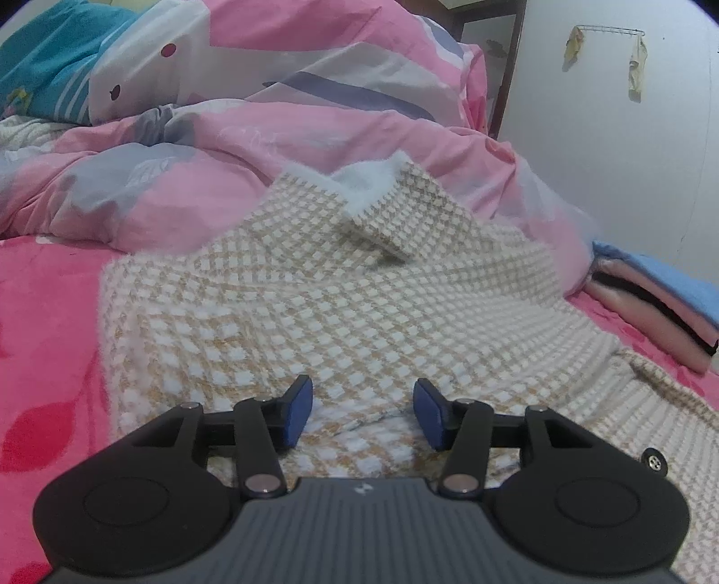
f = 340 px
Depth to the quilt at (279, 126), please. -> 35.1 cm
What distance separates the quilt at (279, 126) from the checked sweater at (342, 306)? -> 27.2 cm
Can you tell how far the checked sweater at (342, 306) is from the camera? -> 20.8 cm
